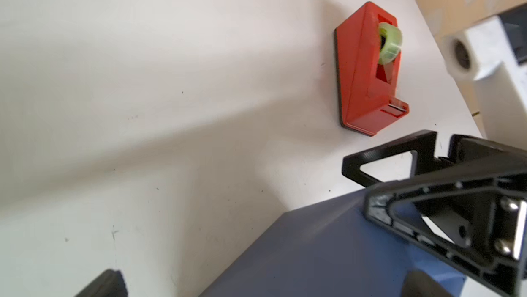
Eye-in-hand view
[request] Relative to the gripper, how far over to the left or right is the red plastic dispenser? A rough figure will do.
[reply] 14 cm to the right
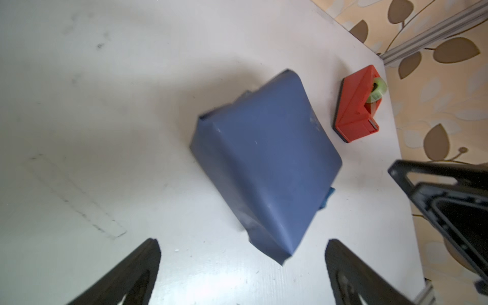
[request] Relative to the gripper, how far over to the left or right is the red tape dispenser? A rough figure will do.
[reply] 24 cm to the right
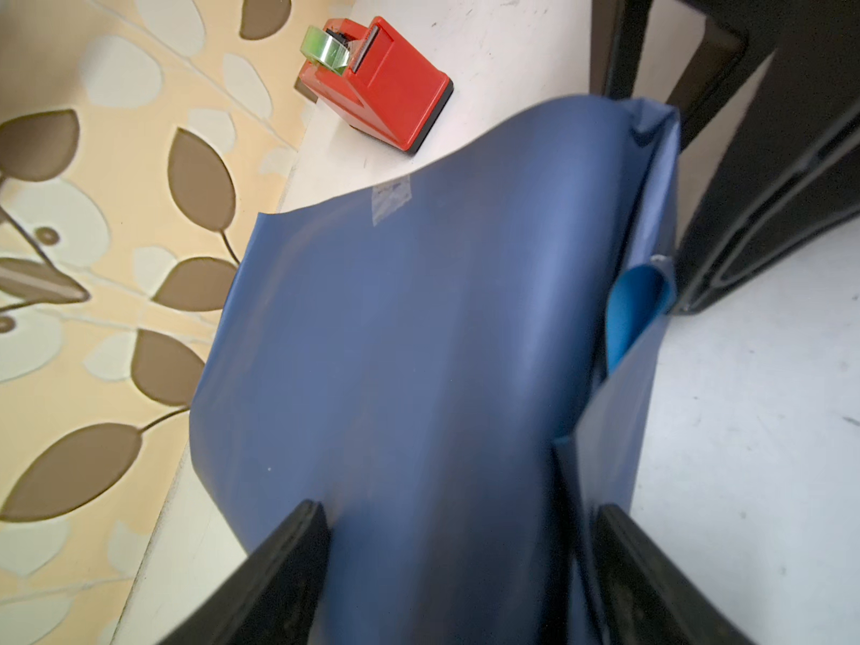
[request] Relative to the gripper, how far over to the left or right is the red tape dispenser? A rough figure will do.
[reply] 6 cm to the left
